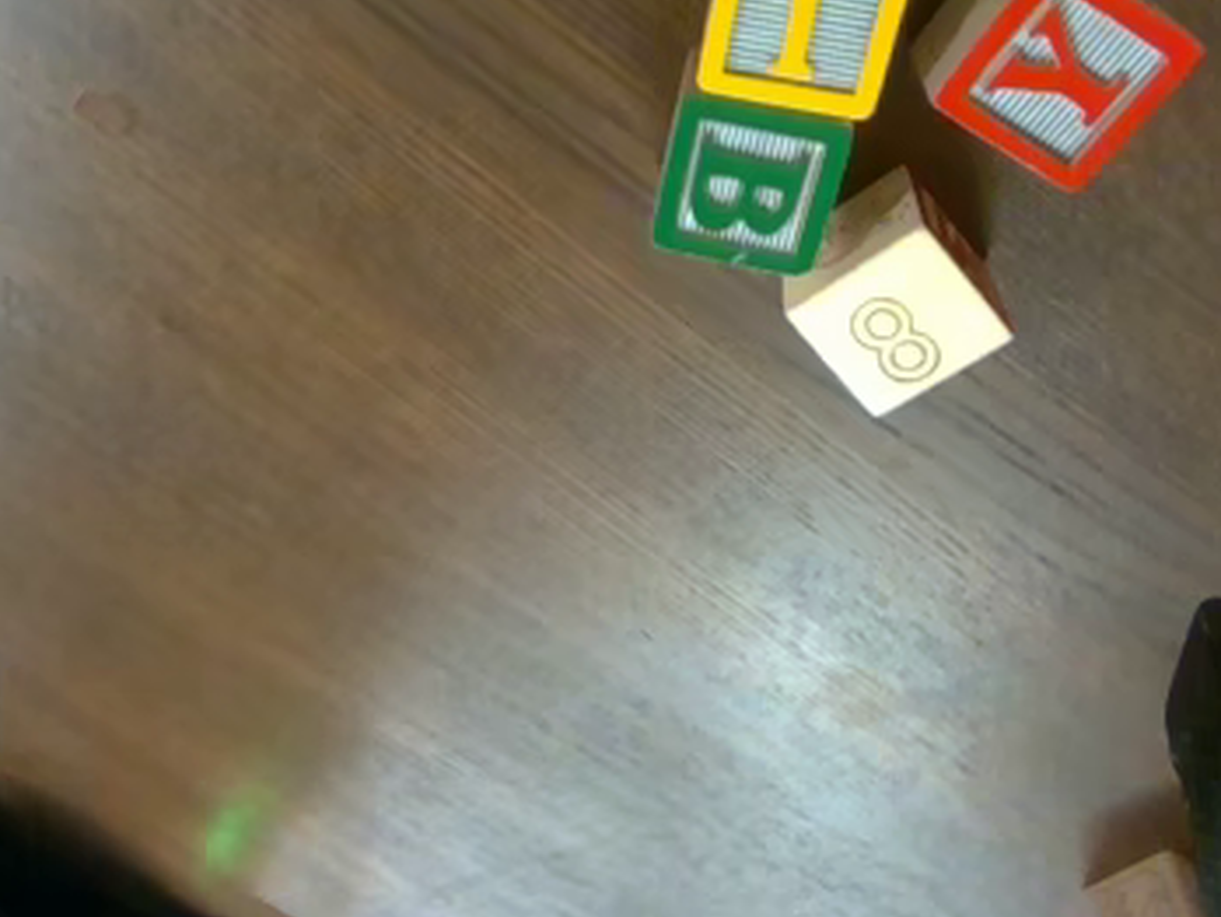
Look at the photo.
Swinging the camera to the right, is the pale yellow-edged cube at column 897, row 302 lost from view later or earlier than the middle of the current shot? Return JSON. -> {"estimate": "later"}
After rotating the image 180 degrees, would the pale yellow-edged cube at column 897, row 302 be shown higher than the green cube at column 757, row 155? Return JSON. -> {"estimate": "yes"}
